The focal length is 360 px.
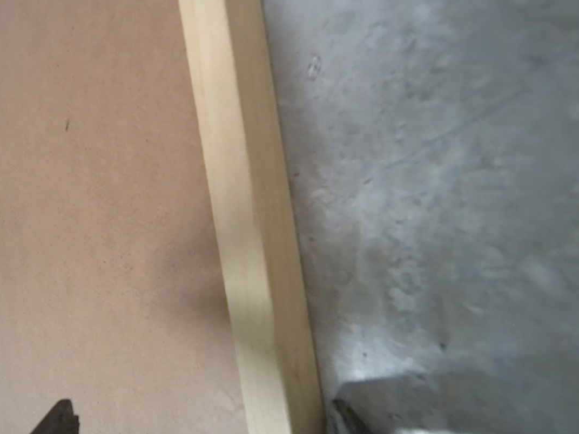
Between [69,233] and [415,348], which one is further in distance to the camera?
[69,233]

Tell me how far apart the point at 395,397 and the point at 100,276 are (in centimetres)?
10.8

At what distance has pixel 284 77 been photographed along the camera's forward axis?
0.306 ft

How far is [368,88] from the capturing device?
0.084m

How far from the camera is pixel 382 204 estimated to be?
86 millimetres

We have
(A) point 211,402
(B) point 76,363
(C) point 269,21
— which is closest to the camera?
(C) point 269,21

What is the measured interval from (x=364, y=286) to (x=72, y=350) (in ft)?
0.451

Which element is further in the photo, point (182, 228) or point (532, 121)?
point (182, 228)

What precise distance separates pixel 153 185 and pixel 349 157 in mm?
62

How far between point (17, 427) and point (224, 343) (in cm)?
18.1

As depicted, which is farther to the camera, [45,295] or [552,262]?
[45,295]

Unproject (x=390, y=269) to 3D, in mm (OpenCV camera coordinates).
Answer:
(21, 11, 88)

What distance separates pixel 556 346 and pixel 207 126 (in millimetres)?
82

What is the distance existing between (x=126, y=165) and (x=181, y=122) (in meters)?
0.029

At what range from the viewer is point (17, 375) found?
0.182 meters

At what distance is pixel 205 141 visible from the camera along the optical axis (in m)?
0.096

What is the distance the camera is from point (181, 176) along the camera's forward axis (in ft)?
0.350

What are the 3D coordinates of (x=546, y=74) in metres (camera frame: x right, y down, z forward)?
(0.039, -0.021, 0.070)

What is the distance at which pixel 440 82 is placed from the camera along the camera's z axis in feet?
0.254

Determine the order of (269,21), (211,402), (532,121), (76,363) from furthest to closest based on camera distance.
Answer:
(76,363) > (211,402) > (269,21) > (532,121)

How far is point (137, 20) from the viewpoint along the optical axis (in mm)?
105

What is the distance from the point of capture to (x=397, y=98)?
0.082 meters

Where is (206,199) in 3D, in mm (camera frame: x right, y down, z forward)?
(-26, -4, 105)
